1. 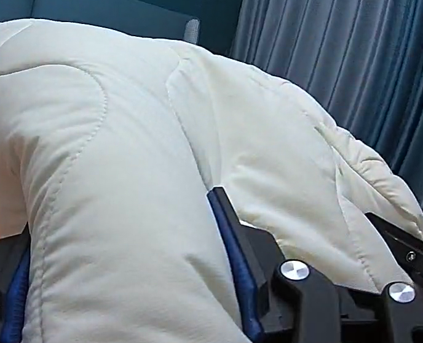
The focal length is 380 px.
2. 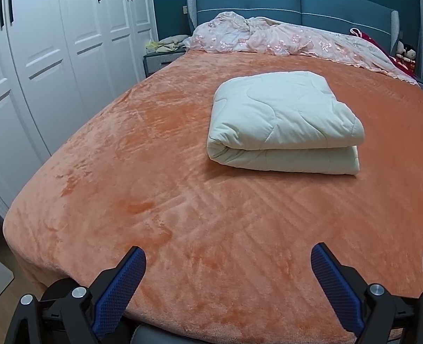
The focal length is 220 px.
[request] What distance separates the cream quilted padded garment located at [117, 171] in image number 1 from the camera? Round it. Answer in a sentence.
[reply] Measured from the camera, the cream quilted padded garment located at [117, 171] in image number 1 is 0.11m away.
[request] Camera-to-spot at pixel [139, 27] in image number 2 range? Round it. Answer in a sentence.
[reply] The spot at pixel [139, 27] in image number 2 lies at roughly 1.60m from the camera.
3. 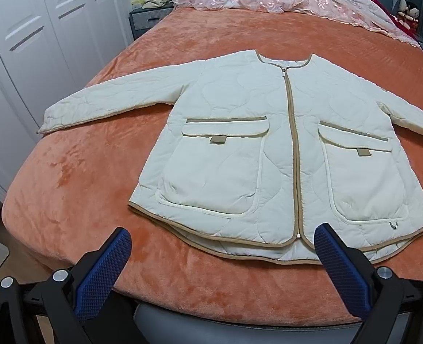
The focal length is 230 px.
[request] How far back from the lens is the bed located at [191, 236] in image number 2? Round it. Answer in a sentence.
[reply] The bed located at [191, 236] in image number 2 sits 0.26m from the camera.
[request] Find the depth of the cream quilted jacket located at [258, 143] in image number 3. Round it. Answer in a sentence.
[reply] Along the camera's viewing axis, the cream quilted jacket located at [258, 143] in image number 3 is 0.37m out.
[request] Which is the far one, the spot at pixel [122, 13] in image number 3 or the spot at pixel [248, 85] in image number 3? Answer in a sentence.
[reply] Of the spot at pixel [122, 13] in image number 3 and the spot at pixel [248, 85] in image number 3, the more distant from the viewpoint is the spot at pixel [122, 13] in image number 3.
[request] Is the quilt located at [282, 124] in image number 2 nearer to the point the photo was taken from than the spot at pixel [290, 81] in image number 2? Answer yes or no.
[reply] Yes.
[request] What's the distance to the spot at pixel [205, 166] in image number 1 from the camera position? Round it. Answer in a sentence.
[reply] The camera sees the spot at pixel [205, 166] in image number 1 at a depth of 0.15m.
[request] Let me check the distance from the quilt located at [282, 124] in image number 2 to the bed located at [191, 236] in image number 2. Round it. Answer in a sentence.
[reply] In the real scene, the quilt located at [282, 124] in image number 2 and the bed located at [191, 236] in image number 2 are separated by 0.21m, point to point.
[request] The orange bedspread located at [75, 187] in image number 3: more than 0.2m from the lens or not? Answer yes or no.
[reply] Yes.
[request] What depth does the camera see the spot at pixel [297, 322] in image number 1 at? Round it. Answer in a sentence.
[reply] The image puts the spot at pixel [297, 322] in image number 1 at a depth of 0.08m.
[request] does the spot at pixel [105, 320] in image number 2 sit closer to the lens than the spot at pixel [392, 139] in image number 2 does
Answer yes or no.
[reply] Yes.
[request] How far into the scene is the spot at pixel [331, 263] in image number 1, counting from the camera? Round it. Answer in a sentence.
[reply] Looking through the camera, the spot at pixel [331, 263] in image number 1 is about 0.15m away.
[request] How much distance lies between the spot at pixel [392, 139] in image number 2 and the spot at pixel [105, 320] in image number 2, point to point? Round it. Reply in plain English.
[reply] Straight-line distance, the spot at pixel [392, 139] in image number 2 to the spot at pixel [105, 320] in image number 2: 0.62m.
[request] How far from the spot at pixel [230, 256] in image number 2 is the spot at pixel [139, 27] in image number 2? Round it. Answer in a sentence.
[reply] The distance of the spot at pixel [139, 27] in image number 2 from the spot at pixel [230, 256] in image number 2 is about 2.12m.
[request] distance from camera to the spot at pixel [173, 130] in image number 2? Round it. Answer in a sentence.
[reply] The distance between the camera and the spot at pixel [173, 130] in image number 2 comes out to 0.48m.
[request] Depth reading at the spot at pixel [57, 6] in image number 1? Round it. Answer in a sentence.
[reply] The camera sees the spot at pixel [57, 6] in image number 1 at a depth of 1.64m.
